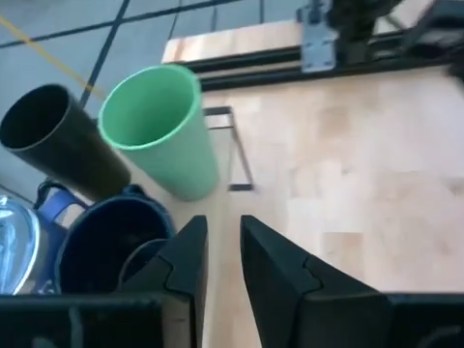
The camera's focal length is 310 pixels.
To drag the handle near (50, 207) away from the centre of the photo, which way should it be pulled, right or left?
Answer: left
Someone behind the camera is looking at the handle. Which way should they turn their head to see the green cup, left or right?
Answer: right
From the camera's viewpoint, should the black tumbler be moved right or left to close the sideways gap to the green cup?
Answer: right
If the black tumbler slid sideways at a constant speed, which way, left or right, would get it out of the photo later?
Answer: right
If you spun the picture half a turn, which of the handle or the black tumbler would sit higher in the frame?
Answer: the handle
